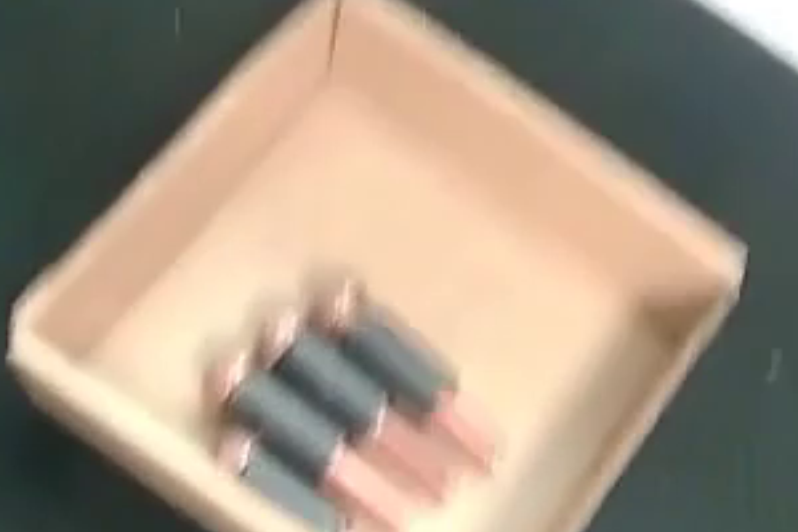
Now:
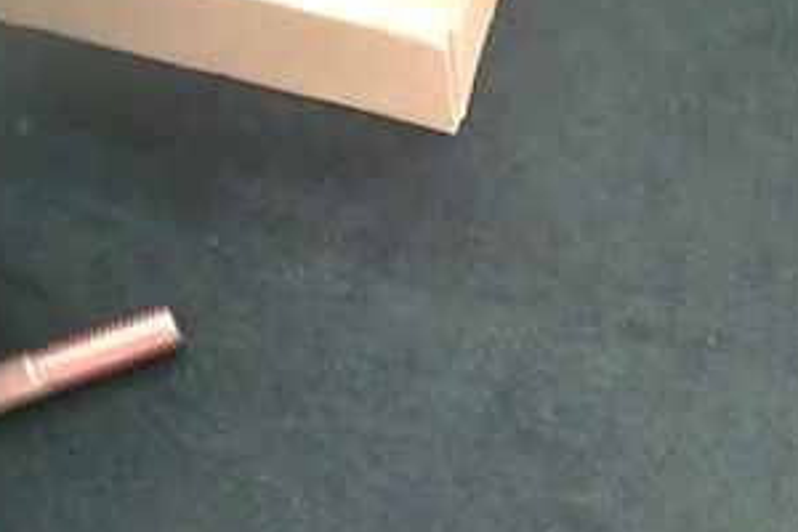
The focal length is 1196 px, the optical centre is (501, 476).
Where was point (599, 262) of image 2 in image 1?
out of view
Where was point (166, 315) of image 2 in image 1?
out of view
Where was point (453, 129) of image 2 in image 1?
out of view
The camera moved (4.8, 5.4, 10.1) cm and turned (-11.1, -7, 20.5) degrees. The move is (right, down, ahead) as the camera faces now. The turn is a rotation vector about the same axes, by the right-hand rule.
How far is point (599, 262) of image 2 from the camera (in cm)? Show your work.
Match in image 1: out of view, so can't triangulate
Estimated depth ≈ 25.6 cm
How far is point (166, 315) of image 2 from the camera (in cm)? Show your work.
Match in image 1: out of view, so can't triangulate
Estimated depth ≈ 24.8 cm
